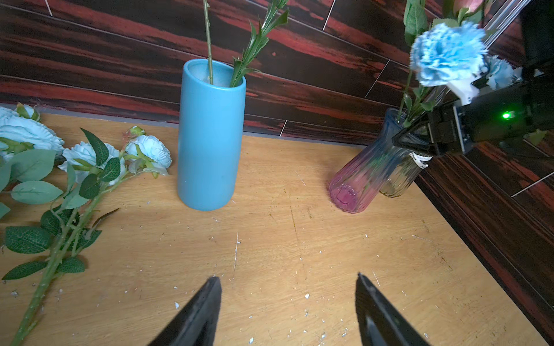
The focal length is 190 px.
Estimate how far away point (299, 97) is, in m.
0.516
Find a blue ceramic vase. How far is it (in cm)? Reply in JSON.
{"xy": [209, 134], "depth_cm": 24.8}
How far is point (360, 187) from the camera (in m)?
0.416
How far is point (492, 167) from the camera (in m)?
0.546
